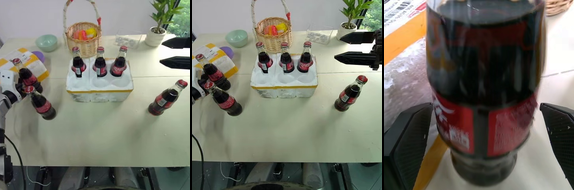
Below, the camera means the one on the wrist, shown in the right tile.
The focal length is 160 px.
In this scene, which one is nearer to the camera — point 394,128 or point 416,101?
point 394,128

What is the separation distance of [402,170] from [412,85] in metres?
0.042

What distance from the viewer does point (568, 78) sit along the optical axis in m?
0.205

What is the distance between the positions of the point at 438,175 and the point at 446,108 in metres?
0.083

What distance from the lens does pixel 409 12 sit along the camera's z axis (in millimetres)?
125

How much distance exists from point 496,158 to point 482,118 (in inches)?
1.15

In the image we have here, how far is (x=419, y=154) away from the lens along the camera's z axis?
2.87 inches

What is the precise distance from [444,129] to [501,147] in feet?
0.094

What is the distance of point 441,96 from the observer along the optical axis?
64 millimetres

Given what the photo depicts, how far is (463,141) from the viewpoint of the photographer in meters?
0.073

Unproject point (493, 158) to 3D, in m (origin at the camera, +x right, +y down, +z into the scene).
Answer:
(0.007, 0.031, 0.078)

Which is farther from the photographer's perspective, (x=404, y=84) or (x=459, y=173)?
(x=459, y=173)

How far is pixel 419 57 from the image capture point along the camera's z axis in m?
0.085

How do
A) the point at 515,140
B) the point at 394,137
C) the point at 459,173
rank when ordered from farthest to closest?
the point at 459,173 → the point at 515,140 → the point at 394,137

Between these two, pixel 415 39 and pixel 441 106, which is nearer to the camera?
pixel 441 106

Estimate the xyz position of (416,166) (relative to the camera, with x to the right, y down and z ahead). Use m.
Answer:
(-0.029, 0.033, 0.071)

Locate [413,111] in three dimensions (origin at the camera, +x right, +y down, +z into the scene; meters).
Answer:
(-0.032, 0.008, 0.075)

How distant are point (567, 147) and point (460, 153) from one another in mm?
51

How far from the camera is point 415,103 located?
3.41 inches

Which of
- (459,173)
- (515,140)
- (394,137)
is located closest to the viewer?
(394,137)

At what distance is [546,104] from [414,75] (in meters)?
0.077

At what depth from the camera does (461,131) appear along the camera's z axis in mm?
70

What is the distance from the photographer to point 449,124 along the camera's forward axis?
7.2 centimetres
